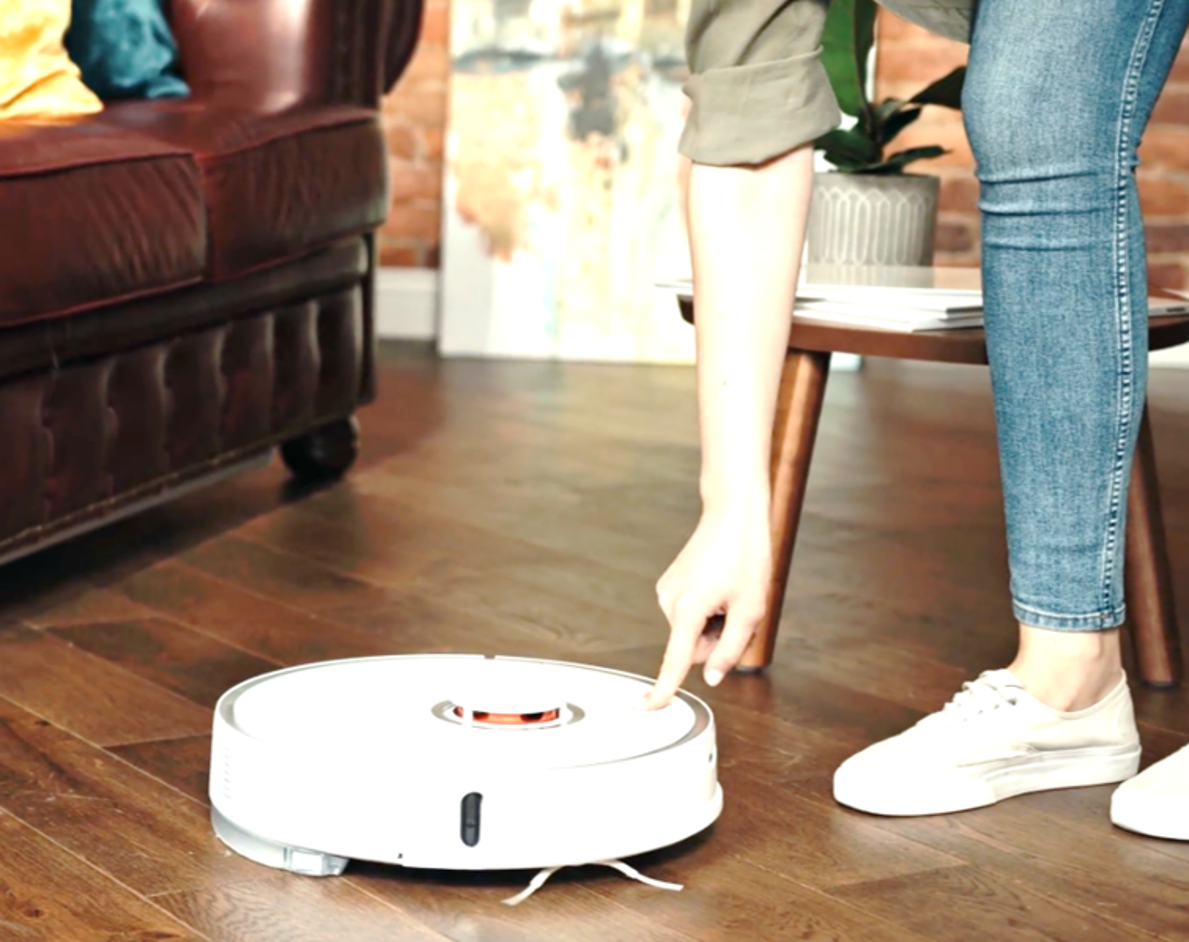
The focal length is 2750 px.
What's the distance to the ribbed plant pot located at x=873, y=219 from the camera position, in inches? 108.0 inches
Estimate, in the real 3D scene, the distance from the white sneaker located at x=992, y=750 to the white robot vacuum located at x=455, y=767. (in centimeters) 47.1 centimeters
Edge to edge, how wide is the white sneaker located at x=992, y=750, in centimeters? 9.5 centimeters
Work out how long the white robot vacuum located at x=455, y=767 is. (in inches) 14.1 inches
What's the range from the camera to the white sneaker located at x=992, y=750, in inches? 84.3 inches
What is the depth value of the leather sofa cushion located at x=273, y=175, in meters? 3.006 meters
